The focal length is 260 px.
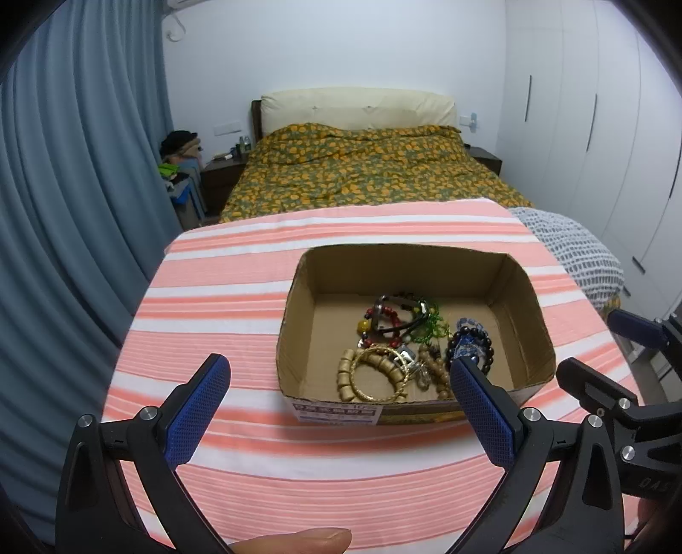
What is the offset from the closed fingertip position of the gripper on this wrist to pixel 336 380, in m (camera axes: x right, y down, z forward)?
(-0.002, 0.082, 0.168)

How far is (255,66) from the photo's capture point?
1533mm

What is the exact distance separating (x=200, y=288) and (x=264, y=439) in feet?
0.952

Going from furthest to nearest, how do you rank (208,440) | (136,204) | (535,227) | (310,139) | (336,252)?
1. (310,139)
2. (136,204)
3. (535,227)
4. (336,252)
5. (208,440)

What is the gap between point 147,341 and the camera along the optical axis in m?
0.336

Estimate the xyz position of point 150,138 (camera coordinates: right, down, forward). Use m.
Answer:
(-1.478, -1.125, 1.437)

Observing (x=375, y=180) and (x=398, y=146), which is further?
(x=398, y=146)

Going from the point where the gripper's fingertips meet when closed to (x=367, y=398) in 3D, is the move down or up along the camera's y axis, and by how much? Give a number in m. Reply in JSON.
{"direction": "down", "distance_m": 0.095}

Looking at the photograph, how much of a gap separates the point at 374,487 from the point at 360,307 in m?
0.245

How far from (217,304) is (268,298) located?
8.8 cm

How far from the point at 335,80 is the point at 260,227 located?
6.331 ft

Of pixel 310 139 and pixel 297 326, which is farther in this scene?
pixel 310 139

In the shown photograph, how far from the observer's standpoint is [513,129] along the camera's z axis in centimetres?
182.6

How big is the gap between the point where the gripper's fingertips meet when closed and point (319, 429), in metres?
0.181

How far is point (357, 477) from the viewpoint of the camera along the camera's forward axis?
0.709 feet

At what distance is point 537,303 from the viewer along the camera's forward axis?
10.07 inches

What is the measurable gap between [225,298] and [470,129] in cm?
274.4

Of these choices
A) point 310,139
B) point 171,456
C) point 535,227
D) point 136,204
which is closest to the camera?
point 171,456

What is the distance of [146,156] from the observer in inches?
48.69

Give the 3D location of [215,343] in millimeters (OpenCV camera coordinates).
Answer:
(-175, 88, 339)

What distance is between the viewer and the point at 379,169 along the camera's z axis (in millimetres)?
1520

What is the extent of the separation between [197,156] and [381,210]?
2065 mm

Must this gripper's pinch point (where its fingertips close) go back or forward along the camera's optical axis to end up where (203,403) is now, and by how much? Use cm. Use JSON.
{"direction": "back", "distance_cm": 5.2}

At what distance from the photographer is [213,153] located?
2030mm

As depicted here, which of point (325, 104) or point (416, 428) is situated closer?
point (416, 428)

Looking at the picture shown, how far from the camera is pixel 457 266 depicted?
34.3cm

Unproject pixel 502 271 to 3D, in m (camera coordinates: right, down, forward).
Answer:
(0.240, -0.016, 0.332)
